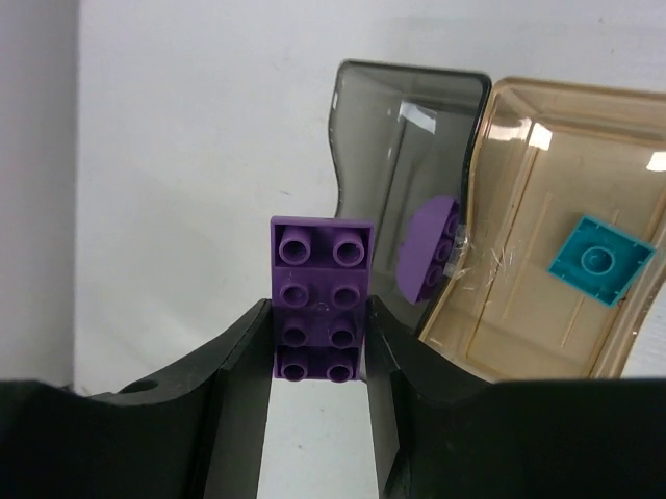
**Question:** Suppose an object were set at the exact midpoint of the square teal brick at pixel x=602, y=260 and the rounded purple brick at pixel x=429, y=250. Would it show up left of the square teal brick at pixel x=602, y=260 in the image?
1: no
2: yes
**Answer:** 2

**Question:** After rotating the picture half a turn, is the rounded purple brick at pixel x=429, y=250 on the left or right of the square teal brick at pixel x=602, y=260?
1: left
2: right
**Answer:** 2

